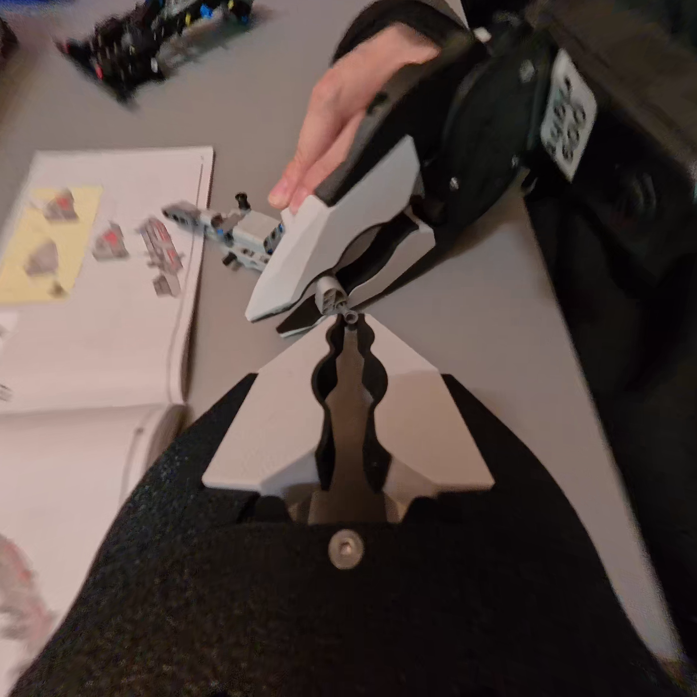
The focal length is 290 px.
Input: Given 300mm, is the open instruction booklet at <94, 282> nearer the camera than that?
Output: Yes
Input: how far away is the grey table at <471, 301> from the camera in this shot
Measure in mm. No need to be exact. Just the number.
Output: 182
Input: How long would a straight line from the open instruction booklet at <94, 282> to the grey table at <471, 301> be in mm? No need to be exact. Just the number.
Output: 232
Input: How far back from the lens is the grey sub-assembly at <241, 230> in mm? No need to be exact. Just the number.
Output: 176
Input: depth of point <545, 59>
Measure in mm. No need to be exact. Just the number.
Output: 113
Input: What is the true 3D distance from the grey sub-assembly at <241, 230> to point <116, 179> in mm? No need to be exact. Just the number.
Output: 120
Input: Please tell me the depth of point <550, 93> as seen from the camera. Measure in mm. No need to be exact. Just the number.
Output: 124
